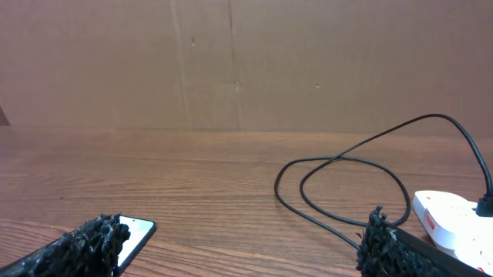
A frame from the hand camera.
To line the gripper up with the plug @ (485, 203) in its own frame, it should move 9.7 in to the right and 3.8 in down.
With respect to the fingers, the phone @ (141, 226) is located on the left.
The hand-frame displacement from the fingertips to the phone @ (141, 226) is 5.8 in to the left, 7.5 in down and 7.6 in forward.
